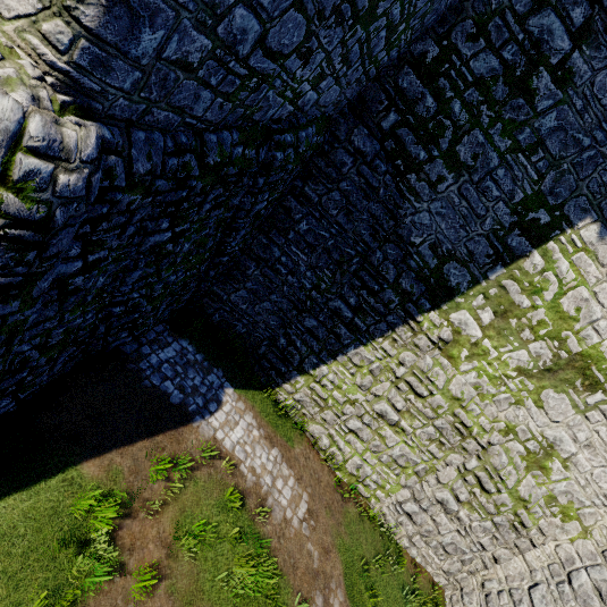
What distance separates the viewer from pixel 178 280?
806 centimetres

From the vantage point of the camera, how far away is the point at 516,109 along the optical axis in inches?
362

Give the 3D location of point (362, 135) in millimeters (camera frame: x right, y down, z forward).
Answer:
(1521, -4345, 9791)

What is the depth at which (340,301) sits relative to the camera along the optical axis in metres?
11.0

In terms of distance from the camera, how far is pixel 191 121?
16.1ft

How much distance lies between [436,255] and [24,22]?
9.75 meters

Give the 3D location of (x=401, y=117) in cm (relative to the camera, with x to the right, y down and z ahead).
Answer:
(251, -478, 978)

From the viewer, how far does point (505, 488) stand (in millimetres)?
11762

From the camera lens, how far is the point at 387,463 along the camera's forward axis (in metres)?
12.0

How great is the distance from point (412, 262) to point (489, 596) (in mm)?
11711

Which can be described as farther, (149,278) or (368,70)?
(368,70)

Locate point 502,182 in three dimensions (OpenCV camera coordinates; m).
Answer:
(5.08, -3.08, 9.70)

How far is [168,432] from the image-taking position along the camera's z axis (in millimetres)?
7699

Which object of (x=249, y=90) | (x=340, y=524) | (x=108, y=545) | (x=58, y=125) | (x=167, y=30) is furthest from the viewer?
(x=340, y=524)

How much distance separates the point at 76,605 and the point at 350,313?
870cm

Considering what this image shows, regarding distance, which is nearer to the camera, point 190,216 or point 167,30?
point 167,30

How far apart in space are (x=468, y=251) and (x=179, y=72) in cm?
876

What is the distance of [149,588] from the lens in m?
5.90

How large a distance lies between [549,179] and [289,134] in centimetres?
671

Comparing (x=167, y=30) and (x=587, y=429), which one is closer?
(x=167, y=30)

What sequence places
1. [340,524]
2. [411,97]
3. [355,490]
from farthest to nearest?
[355,490] > [340,524] > [411,97]

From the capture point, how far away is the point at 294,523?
9076 mm

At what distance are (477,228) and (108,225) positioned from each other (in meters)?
9.14
